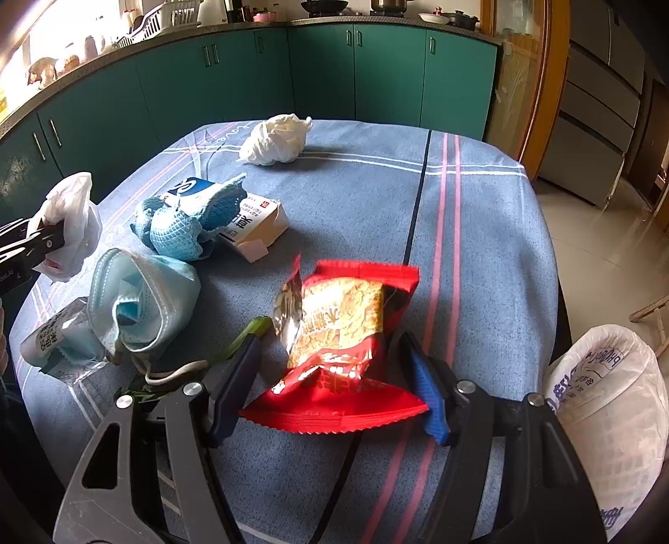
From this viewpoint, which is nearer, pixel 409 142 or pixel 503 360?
pixel 503 360

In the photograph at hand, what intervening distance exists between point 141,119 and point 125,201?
618 mm

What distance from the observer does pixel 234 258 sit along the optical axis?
0.17m

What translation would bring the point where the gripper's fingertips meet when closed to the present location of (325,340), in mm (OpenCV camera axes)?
(-4, -9, -29)

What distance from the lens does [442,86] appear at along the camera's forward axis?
1114 millimetres

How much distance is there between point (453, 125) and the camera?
1.29m

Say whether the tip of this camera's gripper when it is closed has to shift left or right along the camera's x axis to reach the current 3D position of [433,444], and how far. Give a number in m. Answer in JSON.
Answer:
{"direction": "right", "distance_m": 0.045}

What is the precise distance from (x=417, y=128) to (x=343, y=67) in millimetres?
1381

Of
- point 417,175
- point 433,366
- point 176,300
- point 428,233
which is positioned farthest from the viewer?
point 417,175

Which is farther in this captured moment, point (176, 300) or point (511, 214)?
point (511, 214)

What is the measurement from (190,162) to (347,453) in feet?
1.16

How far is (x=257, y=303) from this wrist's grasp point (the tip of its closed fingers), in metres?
0.05

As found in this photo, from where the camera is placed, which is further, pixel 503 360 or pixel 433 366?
pixel 503 360

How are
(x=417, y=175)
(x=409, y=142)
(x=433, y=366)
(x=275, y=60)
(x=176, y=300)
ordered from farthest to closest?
(x=275, y=60)
(x=409, y=142)
(x=417, y=175)
(x=176, y=300)
(x=433, y=366)

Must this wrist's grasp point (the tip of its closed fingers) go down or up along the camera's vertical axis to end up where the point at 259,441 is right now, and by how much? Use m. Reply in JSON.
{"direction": "down", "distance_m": 0.042}

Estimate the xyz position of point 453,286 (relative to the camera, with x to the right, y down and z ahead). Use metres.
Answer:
(0.075, 0.009, 0.146)

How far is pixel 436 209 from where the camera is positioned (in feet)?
0.63

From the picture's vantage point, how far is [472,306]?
5.36 inches

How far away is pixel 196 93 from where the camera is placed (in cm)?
73.0

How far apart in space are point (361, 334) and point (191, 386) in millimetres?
64

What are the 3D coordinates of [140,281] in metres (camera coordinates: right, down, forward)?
(-0.096, 0.005, 0.103)

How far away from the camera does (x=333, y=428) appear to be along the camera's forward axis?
73mm

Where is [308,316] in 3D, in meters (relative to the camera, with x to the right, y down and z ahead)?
(-0.010, 0.020, 0.111)

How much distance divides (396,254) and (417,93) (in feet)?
5.10

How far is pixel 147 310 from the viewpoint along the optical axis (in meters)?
0.10

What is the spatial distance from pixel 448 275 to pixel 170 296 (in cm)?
15.7

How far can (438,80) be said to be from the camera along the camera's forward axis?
1.09m
